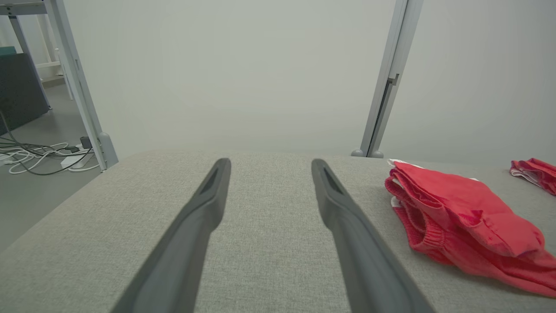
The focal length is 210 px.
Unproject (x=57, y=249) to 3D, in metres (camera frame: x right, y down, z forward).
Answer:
(-0.264, 0.118, 0.242)

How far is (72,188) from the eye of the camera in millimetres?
947

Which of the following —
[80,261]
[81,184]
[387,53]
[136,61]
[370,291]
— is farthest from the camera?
[81,184]

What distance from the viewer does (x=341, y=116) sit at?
2.302 feet

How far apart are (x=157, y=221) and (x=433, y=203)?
1.090ft

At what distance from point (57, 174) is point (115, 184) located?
42.38 inches

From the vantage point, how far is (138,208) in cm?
30.1

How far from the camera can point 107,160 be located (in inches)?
35.15

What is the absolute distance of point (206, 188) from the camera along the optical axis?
0.086 meters

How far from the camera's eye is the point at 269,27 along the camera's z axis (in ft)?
1.959

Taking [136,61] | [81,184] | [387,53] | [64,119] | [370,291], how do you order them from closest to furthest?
[370,291]
[387,53]
[136,61]
[81,184]
[64,119]

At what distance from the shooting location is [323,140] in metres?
0.749

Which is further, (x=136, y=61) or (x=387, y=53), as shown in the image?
(x=136, y=61)

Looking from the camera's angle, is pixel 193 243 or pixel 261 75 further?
pixel 261 75

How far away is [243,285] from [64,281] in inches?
7.40

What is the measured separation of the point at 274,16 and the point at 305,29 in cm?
9.3

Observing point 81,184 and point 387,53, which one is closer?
point 387,53

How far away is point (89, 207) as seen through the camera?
309mm

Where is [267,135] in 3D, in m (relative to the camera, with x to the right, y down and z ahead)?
(-0.033, -0.056, 0.760)

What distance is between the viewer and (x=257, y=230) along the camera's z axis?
268 millimetres

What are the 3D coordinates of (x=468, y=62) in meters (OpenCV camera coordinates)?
(0.556, -0.258, 0.590)

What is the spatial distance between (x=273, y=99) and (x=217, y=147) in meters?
0.278

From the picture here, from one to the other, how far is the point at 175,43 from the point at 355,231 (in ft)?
2.469
